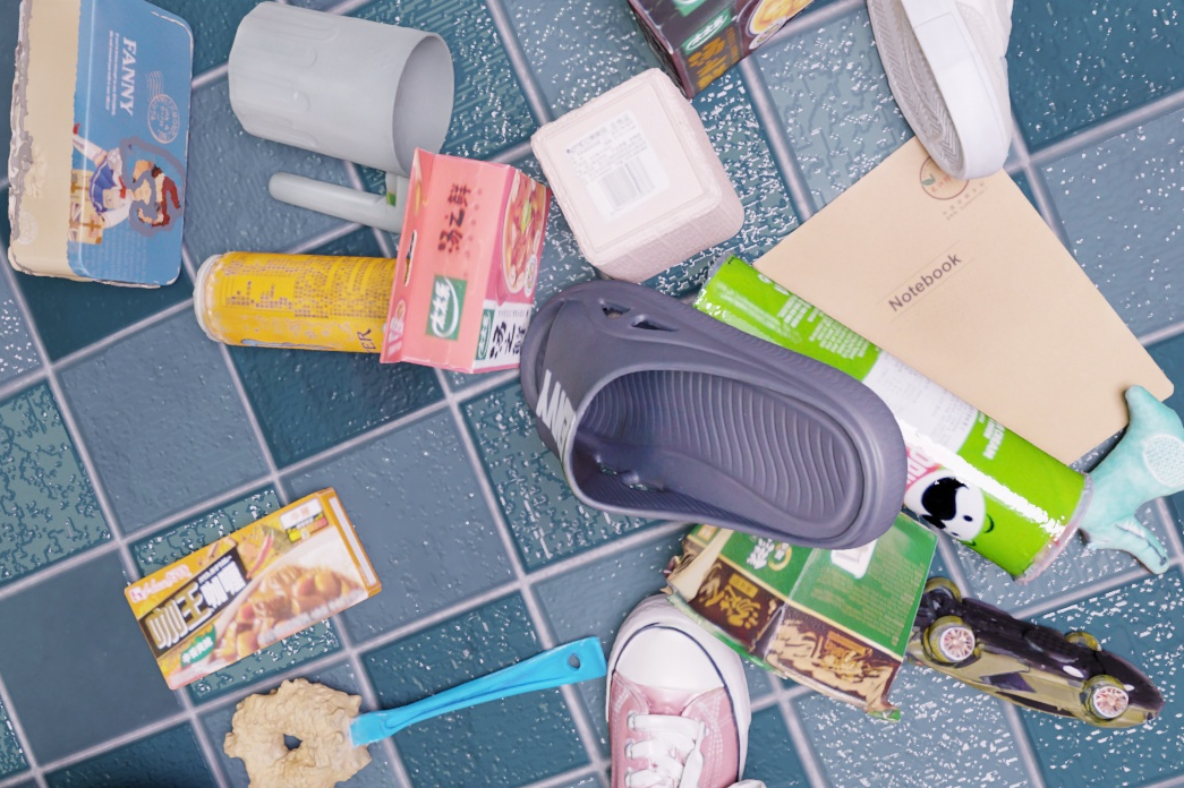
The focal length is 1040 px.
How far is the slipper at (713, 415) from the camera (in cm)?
53.3
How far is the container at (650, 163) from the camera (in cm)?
57.5
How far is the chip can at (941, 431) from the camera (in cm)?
57.9
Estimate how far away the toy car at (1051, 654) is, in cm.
58.8
